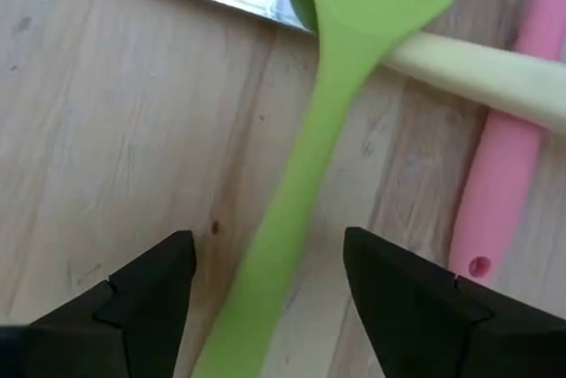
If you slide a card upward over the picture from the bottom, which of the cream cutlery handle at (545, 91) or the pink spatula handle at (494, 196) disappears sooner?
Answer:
the pink spatula handle
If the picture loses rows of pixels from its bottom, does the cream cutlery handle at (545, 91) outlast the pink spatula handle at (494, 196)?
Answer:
yes
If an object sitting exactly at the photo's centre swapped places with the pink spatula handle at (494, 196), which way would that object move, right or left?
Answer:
right
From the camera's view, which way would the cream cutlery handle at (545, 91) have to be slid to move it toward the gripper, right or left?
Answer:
left
